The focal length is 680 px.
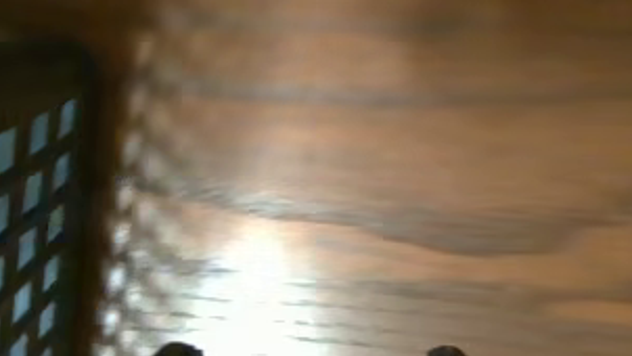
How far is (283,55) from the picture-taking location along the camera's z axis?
164 mm

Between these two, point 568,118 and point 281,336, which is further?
point 281,336

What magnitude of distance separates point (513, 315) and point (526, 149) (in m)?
0.043

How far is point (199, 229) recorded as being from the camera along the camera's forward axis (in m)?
0.177

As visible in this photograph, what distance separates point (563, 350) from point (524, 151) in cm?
5.3

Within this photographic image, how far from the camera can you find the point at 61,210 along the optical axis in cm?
16.3

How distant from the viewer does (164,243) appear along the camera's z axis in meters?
0.179

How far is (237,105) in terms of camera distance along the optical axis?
0.551 ft

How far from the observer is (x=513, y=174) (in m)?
0.165

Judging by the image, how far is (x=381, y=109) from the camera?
0.165 meters

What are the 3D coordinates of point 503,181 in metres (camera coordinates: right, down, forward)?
(0.046, 0.001, 0.166)

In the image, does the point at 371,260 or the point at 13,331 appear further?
the point at 371,260

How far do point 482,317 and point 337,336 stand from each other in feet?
0.123

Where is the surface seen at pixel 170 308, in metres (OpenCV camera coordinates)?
(-0.039, 0.035, 0.184)

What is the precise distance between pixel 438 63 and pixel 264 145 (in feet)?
0.154

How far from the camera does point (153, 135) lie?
172 mm

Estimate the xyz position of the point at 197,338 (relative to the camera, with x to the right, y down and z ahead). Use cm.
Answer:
(-3.2, 4.3, 18.6)

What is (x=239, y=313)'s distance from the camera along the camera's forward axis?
0.598ft

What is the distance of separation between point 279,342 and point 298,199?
4.0 centimetres

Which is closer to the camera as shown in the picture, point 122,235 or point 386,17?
point 386,17

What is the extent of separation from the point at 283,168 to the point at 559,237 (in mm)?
70
